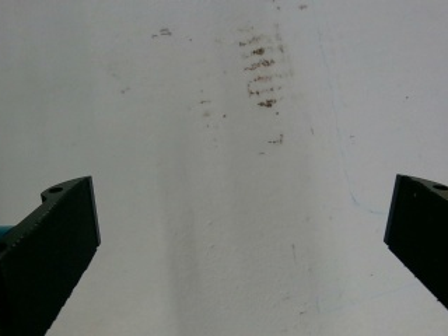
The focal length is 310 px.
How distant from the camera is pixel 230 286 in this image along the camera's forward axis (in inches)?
9.97

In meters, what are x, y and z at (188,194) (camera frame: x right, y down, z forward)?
(-0.029, 0.021, 0.247)

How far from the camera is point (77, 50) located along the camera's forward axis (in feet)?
0.755

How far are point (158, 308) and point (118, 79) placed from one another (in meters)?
0.185

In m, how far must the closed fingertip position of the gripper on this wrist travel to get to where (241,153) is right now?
0.147

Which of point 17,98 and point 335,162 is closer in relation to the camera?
point 17,98

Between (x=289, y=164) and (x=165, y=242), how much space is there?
0.405 ft

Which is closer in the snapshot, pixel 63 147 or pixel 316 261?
pixel 63 147

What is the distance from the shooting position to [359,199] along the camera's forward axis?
283 millimetres

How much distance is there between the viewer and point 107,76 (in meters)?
0.235

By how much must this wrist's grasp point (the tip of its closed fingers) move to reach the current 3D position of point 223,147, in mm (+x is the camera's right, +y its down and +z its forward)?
(-4, -23, 142)

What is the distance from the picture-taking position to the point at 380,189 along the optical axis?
0.946ft

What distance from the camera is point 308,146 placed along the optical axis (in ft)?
0.894

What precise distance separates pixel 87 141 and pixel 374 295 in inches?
11.22

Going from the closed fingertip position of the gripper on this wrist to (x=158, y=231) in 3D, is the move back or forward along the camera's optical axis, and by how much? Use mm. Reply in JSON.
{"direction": "forward", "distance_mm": 128}

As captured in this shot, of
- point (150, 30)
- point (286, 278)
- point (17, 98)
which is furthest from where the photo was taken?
point (286, 278)

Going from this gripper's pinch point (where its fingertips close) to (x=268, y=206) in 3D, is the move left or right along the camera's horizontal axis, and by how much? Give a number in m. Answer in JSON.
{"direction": "right", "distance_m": 0.034}

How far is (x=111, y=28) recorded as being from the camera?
0.236 metres

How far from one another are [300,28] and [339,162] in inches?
4.88

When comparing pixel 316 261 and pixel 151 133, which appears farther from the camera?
pixel 316 261

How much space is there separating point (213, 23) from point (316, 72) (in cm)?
10.1

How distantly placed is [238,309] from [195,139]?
0.147 m

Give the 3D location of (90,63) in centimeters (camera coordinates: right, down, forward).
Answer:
(-10.5, -8.2, 23.2)

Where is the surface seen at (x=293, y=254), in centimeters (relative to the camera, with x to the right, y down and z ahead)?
(6.0, 7.5, 26.7)

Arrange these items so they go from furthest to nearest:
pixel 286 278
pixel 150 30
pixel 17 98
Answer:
pixel 286 278, pixel 150 30, pixel 17 98

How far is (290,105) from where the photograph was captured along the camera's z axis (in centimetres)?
27.0

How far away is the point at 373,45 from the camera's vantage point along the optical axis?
0.290 meters
